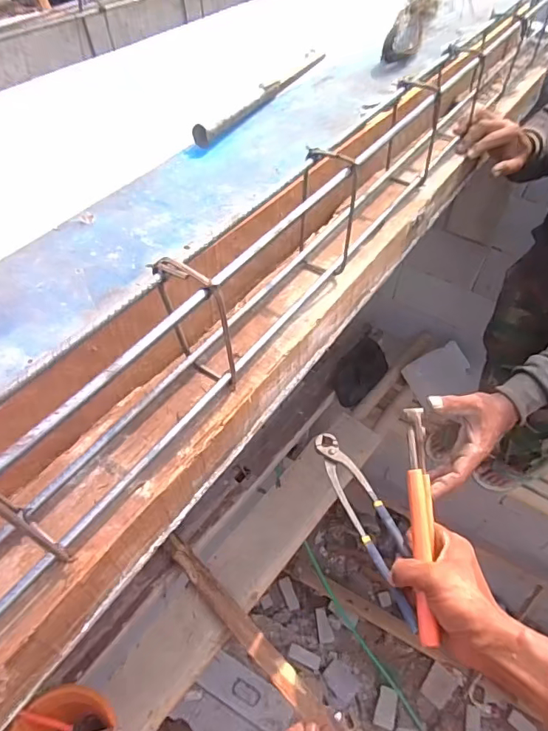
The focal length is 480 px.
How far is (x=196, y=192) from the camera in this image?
1.903 ft

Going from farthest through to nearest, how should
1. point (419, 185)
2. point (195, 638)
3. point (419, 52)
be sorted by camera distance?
point (195, 638) > point (419, 52) > point (419, 185)

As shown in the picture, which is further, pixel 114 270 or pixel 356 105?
pixel 356 105

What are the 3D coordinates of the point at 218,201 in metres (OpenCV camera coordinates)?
(-0.066, -0.196, 0.574)

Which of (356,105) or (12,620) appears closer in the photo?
(12,620)

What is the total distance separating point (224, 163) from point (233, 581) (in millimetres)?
1221

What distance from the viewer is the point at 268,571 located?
1.475 metres

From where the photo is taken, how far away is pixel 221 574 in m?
1.434

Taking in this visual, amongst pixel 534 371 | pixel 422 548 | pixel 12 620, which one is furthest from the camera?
pixel 534 371

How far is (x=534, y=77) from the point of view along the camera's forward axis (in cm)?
107.5

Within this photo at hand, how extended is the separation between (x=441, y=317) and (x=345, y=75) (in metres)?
1.273

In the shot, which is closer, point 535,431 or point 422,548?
point 422,548

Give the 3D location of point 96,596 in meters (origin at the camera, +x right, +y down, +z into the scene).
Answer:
(-0.156, 0.204, 0.421)

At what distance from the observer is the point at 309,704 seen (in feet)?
3.943

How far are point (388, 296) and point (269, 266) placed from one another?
154.2 cm

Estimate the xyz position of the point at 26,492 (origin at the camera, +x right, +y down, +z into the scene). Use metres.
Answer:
(-0.227, 0.117, 0.439)

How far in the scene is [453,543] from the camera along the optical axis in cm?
47.0

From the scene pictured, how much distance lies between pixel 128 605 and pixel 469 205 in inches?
65.30

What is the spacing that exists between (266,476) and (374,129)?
118.5 cm

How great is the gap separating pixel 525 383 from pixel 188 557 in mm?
1105

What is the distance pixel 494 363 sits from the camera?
147.7 centimetres

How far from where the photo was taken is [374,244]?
68.1 centimetres

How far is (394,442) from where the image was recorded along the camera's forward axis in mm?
1853
